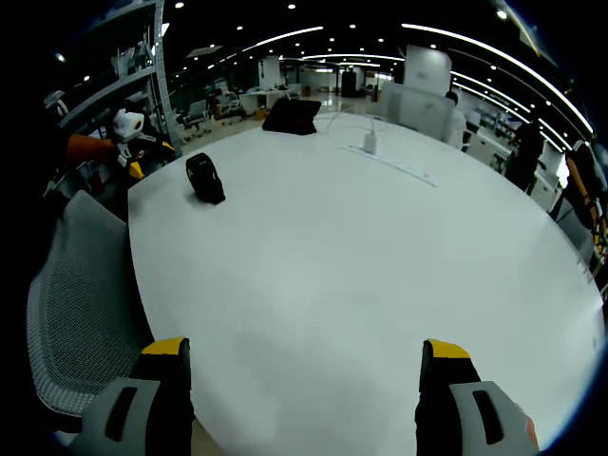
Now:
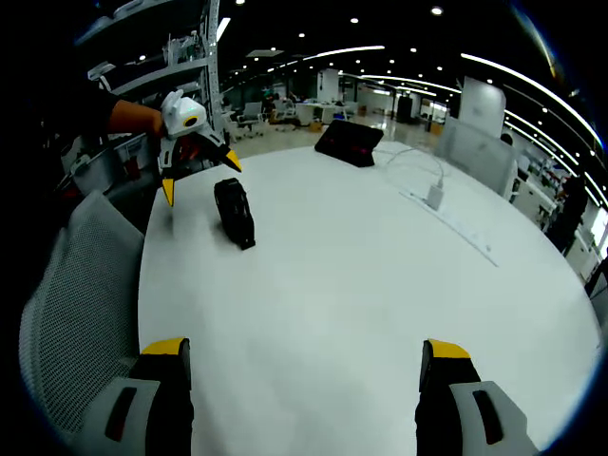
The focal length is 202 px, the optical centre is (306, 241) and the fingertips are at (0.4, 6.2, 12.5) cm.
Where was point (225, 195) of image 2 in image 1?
[196, 164]
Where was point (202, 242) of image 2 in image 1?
[181, 210]
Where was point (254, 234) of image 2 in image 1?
[223, 192]
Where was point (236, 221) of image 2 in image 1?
[206, 186]
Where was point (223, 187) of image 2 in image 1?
[194, 160]
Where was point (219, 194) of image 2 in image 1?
[191, 166]
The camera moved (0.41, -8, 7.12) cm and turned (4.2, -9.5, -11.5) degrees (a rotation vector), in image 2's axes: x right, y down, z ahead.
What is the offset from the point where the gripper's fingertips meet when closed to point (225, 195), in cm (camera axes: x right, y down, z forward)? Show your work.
Same point in image 1: (196, 164)
Lens distortion: too large to triangulate
Depth: about 28.2 cm
Right of the camera: about -12.2 cm
Down from the camera: about -7.1 cm
From the fingertips = (right, down, depth) - fingertips = (-12.2, -7.1, 28.2) - (0.4, 6.2, 12.5) = (-12.6, -13.3, 15.7) cm
Is that point where the fingertips would close? no
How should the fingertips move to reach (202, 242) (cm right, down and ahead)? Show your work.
Same point in image 1: (181, 210)
Lens distortion: too large to triangulate
Depth: about 30.8 cm
Right of the camera: about -17.4 cm
Down from the camera: about 0.1 cm
From the fingertips = (right, down, depth) - fingertips = (-17.4, 0.1, 30.8) - (0.4, 6.2, 12.5) = (-17.8, -6.1, 18.3) cm
Is that point where the fingertips would close? no
